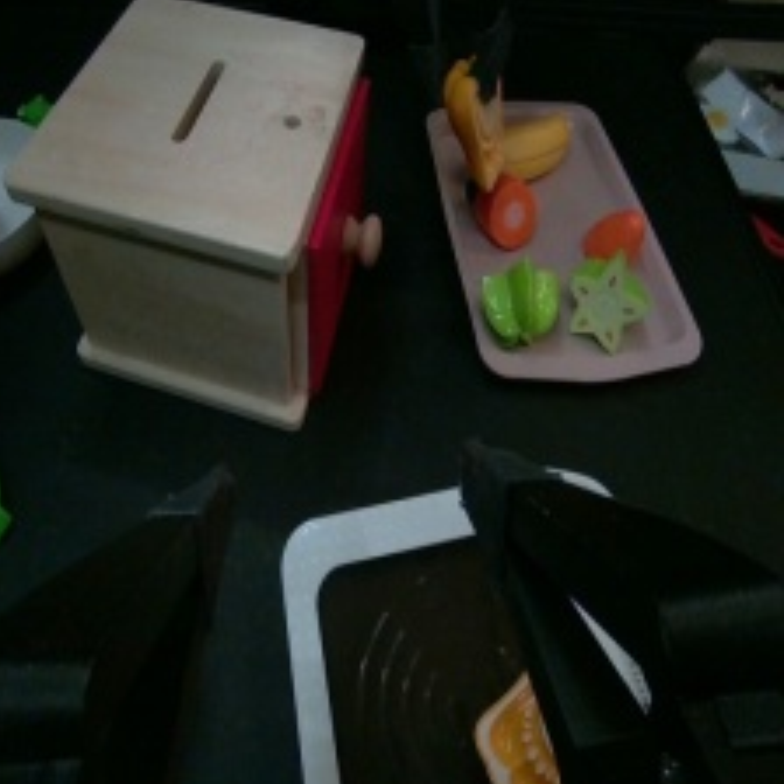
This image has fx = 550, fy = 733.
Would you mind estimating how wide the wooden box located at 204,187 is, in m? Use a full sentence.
Side to side, the width of the wooden box located at 204,187 is about 0.154 meters.
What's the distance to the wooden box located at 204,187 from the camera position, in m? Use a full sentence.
The wooden box located at 204,187 appears at a camera distance of 0.269 meters.
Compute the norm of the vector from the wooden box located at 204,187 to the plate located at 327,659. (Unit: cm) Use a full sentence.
In the real scene, the wooden box located at 204,187 and the plate located at 327,659 are separated by 18.8 centimeters, point to point.
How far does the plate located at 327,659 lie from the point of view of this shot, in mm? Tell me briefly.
The plate located at 327,659 sits 279 millimeters from the camera.
